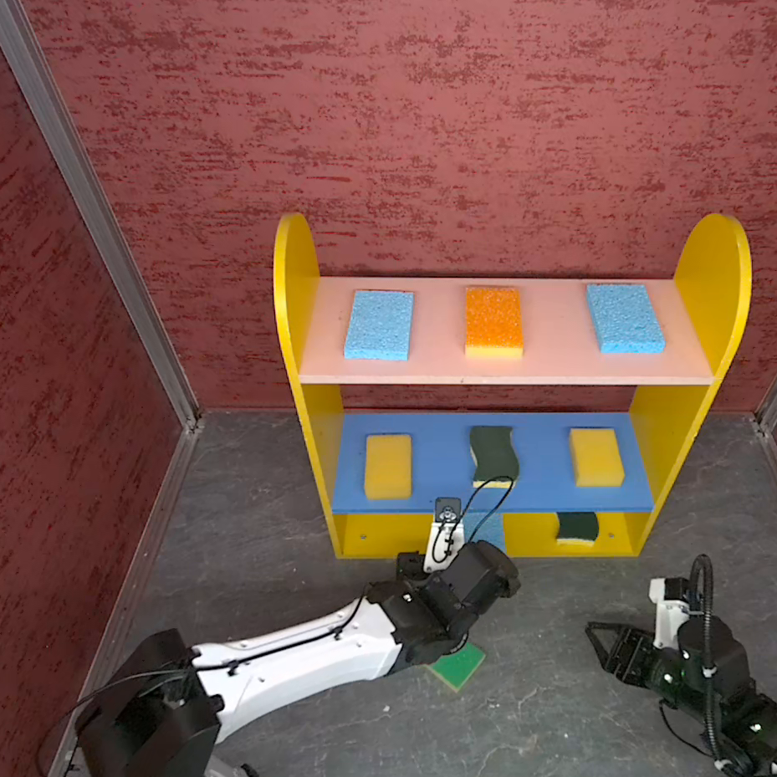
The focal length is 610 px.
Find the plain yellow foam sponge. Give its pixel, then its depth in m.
(388, 457), 0.953 m
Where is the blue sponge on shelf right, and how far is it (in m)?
(624, 319), 0.759 m
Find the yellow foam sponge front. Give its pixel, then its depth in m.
(598, 462), 0.939 m
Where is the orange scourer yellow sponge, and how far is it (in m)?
(493, 316), 0.748 m
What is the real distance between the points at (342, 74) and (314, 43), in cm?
4.6
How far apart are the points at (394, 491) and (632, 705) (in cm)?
46.4
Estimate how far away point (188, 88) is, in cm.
80.7
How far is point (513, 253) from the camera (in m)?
0.98
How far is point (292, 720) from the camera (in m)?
0.86
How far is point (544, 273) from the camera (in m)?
1.02
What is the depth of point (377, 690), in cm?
88.8
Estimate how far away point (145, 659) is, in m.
0.45
